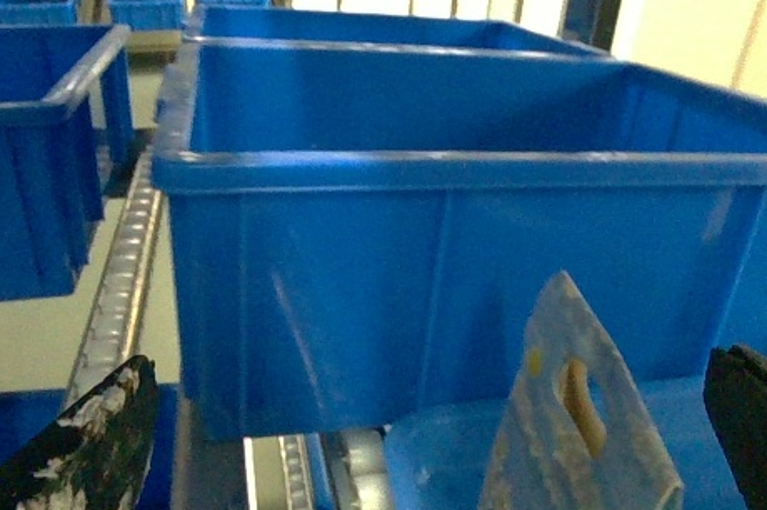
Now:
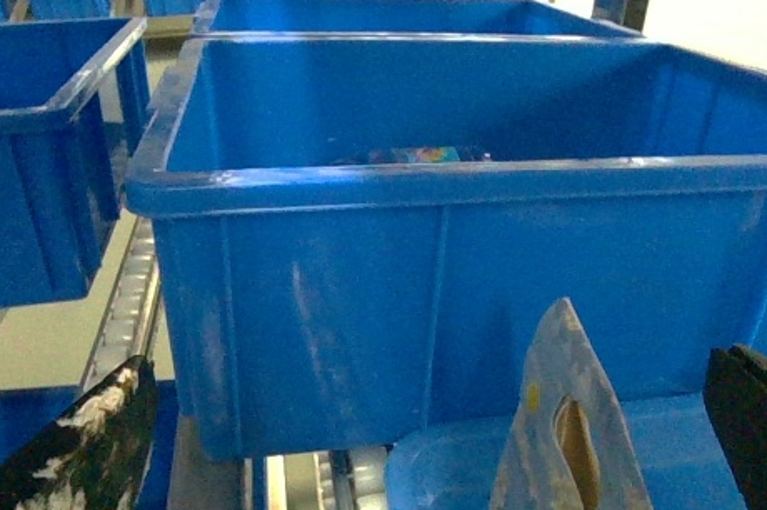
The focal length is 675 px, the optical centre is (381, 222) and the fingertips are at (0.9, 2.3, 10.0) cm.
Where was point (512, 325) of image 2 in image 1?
[504, 310]
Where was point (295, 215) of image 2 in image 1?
[310, 196]
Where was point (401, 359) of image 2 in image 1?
[400, 341]
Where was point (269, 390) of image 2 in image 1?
[275, 369]
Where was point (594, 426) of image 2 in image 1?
[596, 379]
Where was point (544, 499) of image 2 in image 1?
[547, 452]
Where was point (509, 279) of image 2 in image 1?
[503, 264]
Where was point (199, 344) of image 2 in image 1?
[210, 323]
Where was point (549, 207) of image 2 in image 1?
[541, 196]
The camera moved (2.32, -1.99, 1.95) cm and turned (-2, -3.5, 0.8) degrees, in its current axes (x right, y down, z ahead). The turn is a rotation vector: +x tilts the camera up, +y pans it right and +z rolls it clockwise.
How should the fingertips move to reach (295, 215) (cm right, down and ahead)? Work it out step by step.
Same point in image 1: (310, 196)
Lens distortion: small
With the camera's turn undone = (310, 196) rotated by (2, 3.5, -0.8) degrees = (351, 173)
Parallax in x = 351 - 295 = 56 px
Pixels from centre = 351 - 381 = -30 px
Depth = (focal length * move right - pixels from centre * move ahead) / parallax = (675 * 2.32 - (-30) * 1.95) / 56 = (1566 - (-58.5)) / 56 = 1624.5 / 56 = 29.0 cm
Right of the camera = (x - centre x) * depth / focal length = (295 - 381) * 29.0 / 675 = -3.7 cm
Down from the camera = (y - centre y) * depth / focal length = (215 - 222) * 29.0 / 675 = -0.3 cm
Offset = (right, down, depth) - fingertips = (-3.7, -0.3, 29.0) - (0.9, 2.3, 10.0) = (-4.6, -2.6, 19.0) cm
Between the fingers? no
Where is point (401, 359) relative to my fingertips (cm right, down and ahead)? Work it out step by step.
Same point in image 1: (400, 341)
Lens distortion: small
With the camera's turn undone = (400, 341) rotated by (2, 3.5, -0.8) degrees = (443, 317)
Parallax in x = 443 - 401 = 42 px
Pixels from centre = 443 - 381 = 62 px
Depth = (focal length * move right - pixels from centre * move ahead) / parallax = (675 * 2.32 - 62 * 1.95) / 42 = (1566 - 120.9) / 42 = 1445.1 / 42 = 34.4 cm
Right of the camera = (x - centre x) * depth / focal length = (401 - 381) * 34.4 / 675 = 1.0 cm
Down from the camera = (y - centre y) * depth / focal length = (359 - 222) * 34.4 / 675 = 7.0 cm
Offset = (right, down, depth) - fingertips = (1.0, 7.0, 34.4) - (0.9, 2.3, 10.0) = (0.1, 4.7, 24.4) cm
Between the fingers? no
